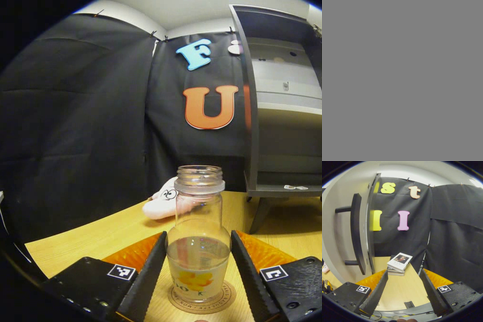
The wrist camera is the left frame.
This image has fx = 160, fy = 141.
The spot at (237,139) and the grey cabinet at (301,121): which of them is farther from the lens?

Probably the spot at (237,139).

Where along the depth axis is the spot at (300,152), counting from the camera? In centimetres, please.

Estimated at 36.6 cm.

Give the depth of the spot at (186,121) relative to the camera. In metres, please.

It's roughly 0.762 m from the lens.

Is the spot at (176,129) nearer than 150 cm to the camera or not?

Yes

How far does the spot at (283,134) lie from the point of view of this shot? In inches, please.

About 15.5 in from the camera.

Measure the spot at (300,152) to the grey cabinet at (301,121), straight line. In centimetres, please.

Roughly 18.4 cm in a straight line.

